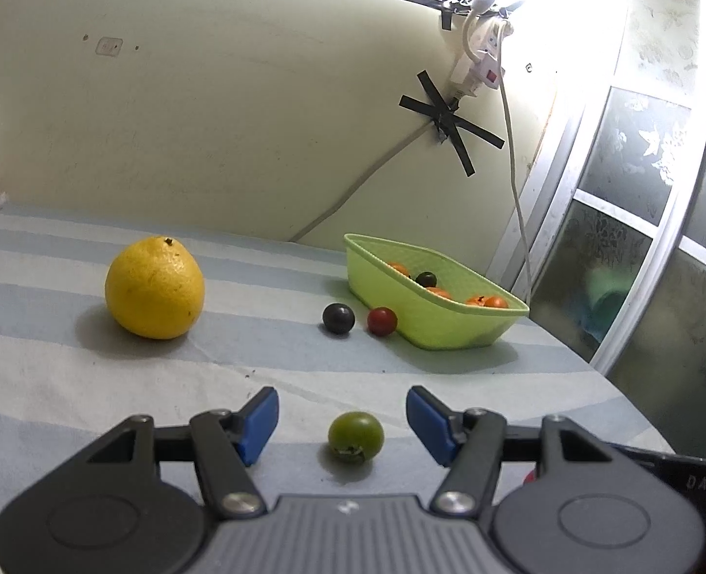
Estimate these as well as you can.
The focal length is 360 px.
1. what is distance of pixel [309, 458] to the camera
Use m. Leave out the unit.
0.167
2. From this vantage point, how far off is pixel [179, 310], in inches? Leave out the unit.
7.6
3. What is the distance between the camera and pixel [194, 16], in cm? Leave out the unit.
33.1
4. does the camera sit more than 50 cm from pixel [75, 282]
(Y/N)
N
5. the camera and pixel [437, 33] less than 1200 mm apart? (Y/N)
Y
